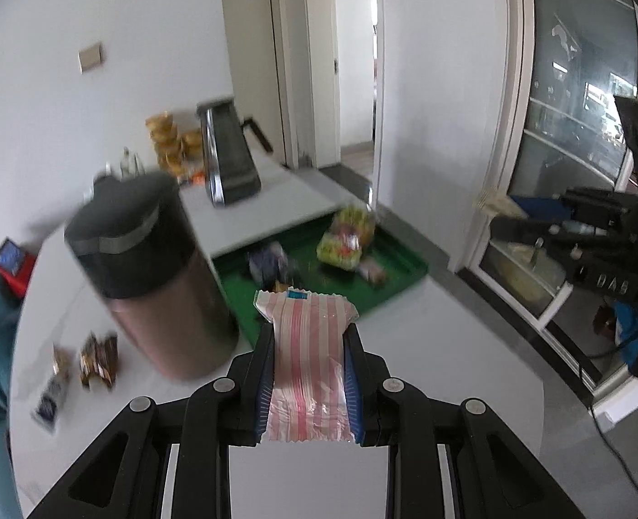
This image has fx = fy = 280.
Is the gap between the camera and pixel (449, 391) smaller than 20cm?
no
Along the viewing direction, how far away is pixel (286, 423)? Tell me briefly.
About 10.0cm from the camera.
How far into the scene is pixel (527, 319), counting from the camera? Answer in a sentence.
I'd estimate 121.7cm.
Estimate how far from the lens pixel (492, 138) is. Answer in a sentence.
It's 98.0cm away.
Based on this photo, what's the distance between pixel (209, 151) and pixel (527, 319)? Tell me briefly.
Around 166.1cm, point to point.
